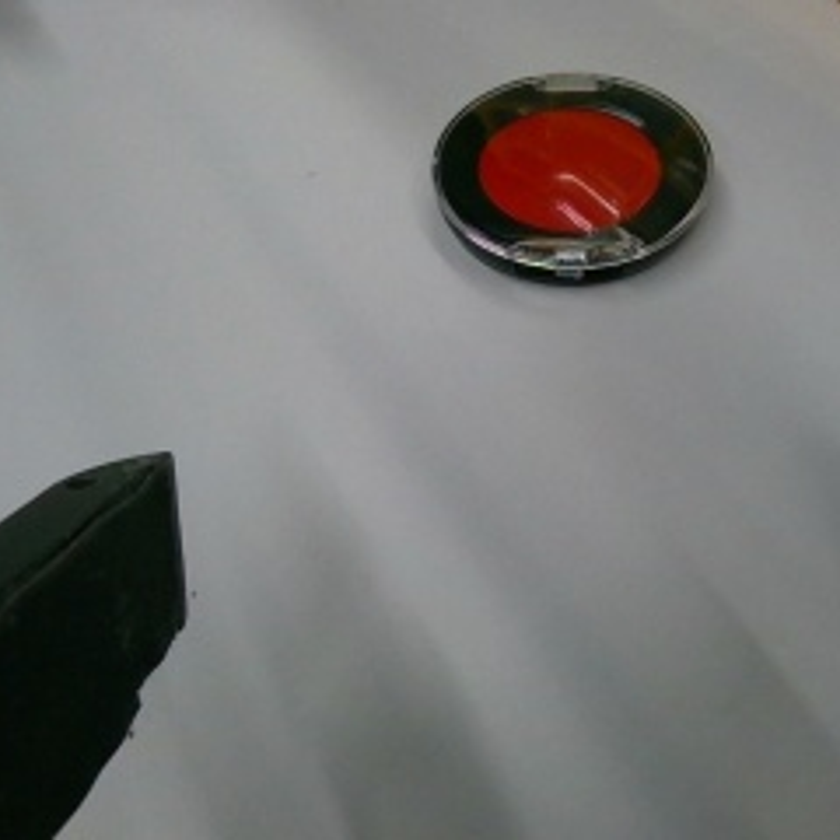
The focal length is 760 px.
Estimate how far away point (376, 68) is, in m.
0.207
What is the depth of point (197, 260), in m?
0.172
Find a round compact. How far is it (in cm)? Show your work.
Position in the image: (572, 155)
Opposite edges: (435, 178), (708, 178)
Size in the image = 708 - 435 = 273 px
True size ≈ 6.0 cm
Distance = focal length * true size / size in the image = 760 * 6.0 / 273 = 16.7 cm
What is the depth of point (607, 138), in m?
0.175
